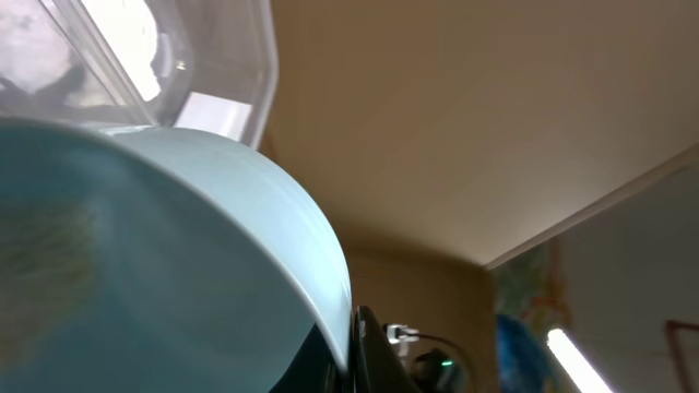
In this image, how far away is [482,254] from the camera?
3.739 feet

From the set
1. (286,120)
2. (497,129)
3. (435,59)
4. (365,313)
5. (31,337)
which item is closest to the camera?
(365,313)

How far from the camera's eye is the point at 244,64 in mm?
348

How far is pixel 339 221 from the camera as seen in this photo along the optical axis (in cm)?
106.0

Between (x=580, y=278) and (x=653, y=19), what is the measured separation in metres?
2.642

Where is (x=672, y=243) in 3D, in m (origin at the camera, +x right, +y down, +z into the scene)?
(1.854, 0.266, 2.019)

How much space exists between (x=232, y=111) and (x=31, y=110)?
15.1cm

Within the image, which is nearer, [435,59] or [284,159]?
[435,59]

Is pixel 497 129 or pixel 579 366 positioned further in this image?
pixel 579 366

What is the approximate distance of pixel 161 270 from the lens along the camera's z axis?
0.410 ft

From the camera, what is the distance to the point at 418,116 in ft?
2.023

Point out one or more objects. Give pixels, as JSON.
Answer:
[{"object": "bowl", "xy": [165, 262]}]

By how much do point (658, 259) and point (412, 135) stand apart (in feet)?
7.469

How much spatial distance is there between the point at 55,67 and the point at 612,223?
2.884m

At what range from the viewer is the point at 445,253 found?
1.177 metres

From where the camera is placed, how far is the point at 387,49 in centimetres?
50.2

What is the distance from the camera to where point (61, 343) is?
0.109m

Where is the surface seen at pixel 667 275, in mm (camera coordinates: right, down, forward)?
(1851, 454, 2044)
